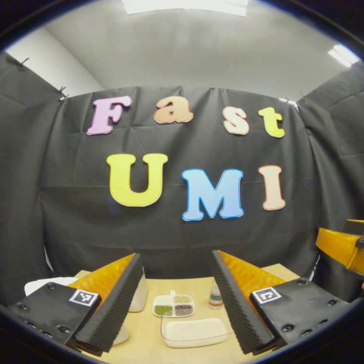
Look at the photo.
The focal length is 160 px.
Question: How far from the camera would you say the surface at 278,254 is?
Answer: 84.5 cm or so.

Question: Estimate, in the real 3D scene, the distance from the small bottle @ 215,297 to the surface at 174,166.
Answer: My estimate is 77.1 cm.

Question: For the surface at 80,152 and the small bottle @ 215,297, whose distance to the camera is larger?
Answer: It would be the surface at 80,152.

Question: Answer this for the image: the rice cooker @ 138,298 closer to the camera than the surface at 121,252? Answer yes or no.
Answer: Yes.

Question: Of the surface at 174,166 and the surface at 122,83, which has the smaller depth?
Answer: Should be the surface at 174,166.

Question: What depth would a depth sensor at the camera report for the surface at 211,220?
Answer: It's about 88.1 cm away.

